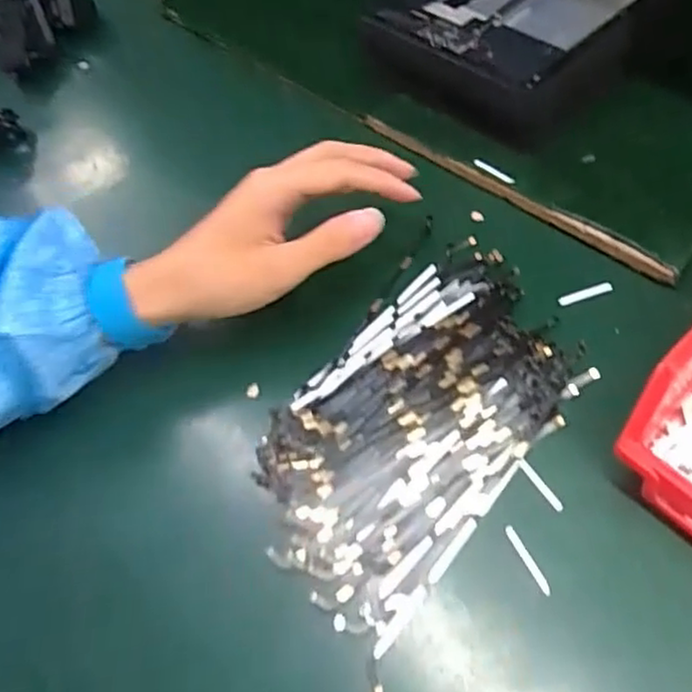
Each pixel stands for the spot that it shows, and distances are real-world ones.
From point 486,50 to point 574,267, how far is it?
147mm

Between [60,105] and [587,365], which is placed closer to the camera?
[587,365]

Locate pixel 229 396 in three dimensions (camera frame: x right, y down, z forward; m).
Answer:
(-0.059, 0.025, 0.389)

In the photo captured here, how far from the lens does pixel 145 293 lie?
356mm

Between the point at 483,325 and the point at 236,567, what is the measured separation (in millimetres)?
168

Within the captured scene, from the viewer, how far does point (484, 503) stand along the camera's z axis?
32.6cm

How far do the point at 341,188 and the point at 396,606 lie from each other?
196 mm

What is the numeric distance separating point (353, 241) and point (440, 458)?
0.116 meters

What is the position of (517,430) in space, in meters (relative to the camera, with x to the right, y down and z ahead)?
(0.086, 0.041, 0.339)

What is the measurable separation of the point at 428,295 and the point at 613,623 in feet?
0.615

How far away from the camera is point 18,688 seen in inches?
12.97

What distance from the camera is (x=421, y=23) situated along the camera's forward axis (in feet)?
1.405

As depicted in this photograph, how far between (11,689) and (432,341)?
23.3cm

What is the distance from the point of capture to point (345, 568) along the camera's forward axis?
323 mm

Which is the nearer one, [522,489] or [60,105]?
[522,489]

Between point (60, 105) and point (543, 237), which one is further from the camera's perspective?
point (60, 105)

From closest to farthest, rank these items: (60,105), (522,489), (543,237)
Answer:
(522,489) → (543,237) → (60,105)

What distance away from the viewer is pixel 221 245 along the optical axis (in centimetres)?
34.8

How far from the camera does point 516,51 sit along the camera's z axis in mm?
401

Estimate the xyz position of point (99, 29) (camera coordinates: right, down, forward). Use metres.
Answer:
(-0.205, -0.270, 0.588)

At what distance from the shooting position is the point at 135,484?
1.230 ft

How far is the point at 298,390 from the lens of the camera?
1.230 feet

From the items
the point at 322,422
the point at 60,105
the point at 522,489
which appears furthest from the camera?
the point at 60,105
